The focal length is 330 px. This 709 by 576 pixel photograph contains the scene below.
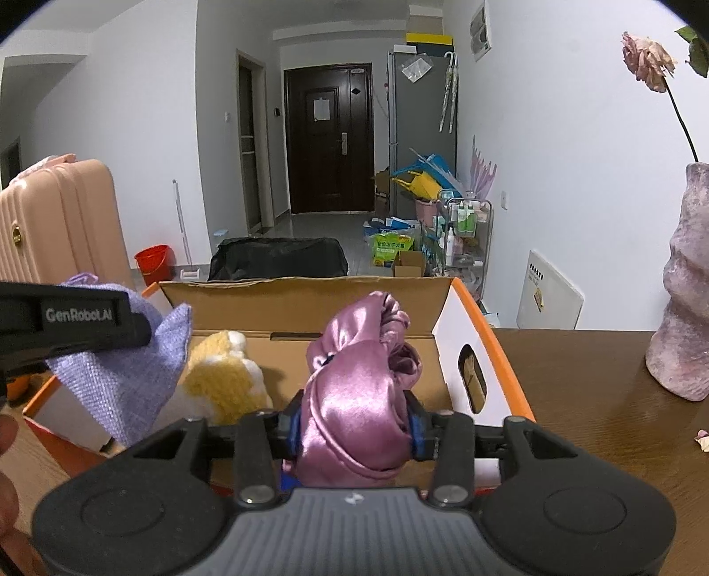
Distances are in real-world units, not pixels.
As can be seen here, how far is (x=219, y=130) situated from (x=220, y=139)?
85 millimetres

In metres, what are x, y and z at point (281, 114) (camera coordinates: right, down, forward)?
(-0.990, -2.739, 3.698)

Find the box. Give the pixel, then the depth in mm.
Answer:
(479, 321), 239 mm

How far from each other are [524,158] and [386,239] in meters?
1.372

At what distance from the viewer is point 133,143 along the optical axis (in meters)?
1.999

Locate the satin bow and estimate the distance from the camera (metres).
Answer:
(359, 398), 0.103 metres

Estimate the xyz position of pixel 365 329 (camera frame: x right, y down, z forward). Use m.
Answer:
(0.004, 0.004, 0.143)

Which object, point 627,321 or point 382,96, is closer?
point 627,321

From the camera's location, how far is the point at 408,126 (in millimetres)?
2301

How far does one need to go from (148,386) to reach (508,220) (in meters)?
1.574

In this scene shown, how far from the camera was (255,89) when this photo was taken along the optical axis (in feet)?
9.820

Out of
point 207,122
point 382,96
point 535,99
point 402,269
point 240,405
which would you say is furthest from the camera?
point 382,96

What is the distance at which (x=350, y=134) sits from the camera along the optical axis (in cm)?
388.6

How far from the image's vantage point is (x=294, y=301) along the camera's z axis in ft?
1.084

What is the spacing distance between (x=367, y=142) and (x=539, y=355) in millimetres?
4340

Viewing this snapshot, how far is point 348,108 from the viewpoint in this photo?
12.138ft

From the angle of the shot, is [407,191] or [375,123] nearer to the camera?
[407,191]

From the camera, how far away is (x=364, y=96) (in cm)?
360.2

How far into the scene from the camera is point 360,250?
3015 mm
